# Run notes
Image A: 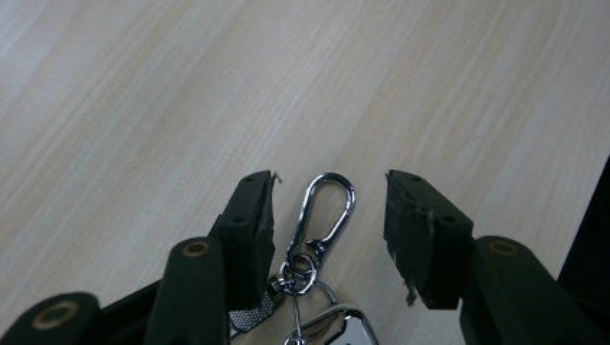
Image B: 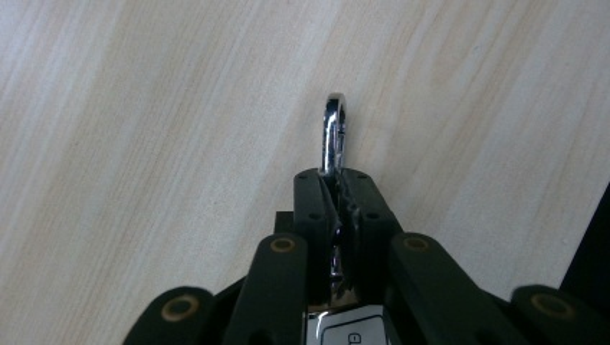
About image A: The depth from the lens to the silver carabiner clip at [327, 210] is 138 millimetres.
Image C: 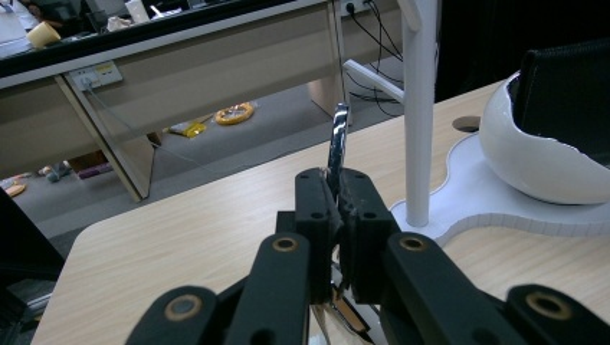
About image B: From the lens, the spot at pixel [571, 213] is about 107 millimetres away.
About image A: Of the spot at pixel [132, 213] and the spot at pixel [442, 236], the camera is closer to the spot at pixel [442, 236].
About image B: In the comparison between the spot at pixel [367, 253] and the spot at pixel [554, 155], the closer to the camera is the spot at pixel [367, 253].
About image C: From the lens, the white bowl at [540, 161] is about 242 millimetres away.
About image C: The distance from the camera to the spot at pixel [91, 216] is 1645 millimetres.
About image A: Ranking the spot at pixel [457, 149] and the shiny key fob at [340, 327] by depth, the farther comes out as the spot at pixel [457, 149].
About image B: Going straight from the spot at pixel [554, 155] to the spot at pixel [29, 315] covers 207 millimetres.
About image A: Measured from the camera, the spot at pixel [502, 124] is 148 millimetres away.
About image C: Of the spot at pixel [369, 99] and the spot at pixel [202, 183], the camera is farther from the spot at pixel [369, 99].
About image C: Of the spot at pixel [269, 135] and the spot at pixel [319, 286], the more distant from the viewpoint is the spot at pixel [269, 135].
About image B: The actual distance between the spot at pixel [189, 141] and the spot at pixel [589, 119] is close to 143 millimetres.
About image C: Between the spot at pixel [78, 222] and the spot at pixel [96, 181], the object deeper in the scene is the spot at pixel [96, 181].
